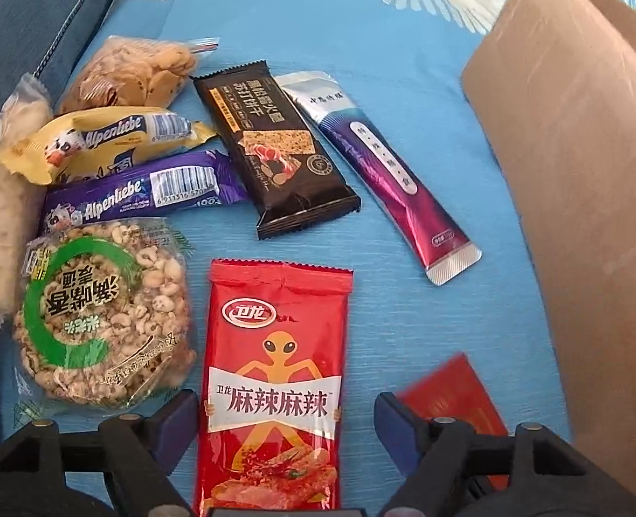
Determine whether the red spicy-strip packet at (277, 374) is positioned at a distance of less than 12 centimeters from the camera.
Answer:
No.
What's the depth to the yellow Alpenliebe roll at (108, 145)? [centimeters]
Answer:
16.8
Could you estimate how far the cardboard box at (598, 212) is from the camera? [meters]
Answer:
0.168
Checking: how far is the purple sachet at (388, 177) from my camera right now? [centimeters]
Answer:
21.3
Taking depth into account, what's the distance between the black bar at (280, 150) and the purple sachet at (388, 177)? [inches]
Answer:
2.3
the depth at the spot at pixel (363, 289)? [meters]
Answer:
0.195
